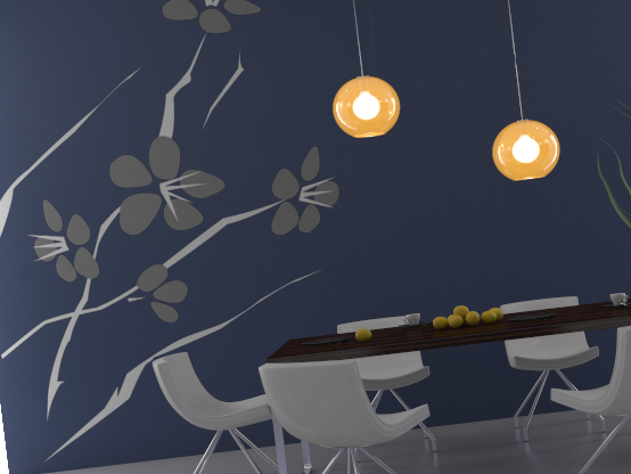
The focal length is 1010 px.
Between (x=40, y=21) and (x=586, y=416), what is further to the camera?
(x=40, y=21)

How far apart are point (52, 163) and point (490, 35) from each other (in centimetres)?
311

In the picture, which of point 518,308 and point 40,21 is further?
point 40,21

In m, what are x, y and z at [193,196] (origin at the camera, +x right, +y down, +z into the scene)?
(-0.83, -0.27, 7.01)

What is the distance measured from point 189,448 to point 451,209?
95.8 inches

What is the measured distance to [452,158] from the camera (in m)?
6.88

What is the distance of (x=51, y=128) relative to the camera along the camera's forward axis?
7.09m

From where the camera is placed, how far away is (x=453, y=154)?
6.88 metres

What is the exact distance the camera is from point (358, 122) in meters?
5.27

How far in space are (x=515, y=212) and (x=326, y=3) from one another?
1.92 meters

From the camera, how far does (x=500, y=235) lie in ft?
22.5

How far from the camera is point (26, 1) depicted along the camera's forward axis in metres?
7.12

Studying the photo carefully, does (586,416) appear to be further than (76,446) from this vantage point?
No

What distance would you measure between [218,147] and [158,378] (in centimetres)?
217

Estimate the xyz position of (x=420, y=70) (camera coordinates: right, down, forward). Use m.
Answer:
(0.72, -1.14, 6.90)

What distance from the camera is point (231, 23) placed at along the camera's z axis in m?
7.01

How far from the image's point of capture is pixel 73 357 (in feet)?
23.1

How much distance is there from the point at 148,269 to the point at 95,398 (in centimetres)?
96

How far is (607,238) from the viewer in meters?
6.79

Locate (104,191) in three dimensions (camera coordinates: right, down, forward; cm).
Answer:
(-144, -30, 706)

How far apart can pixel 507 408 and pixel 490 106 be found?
2.07 meters
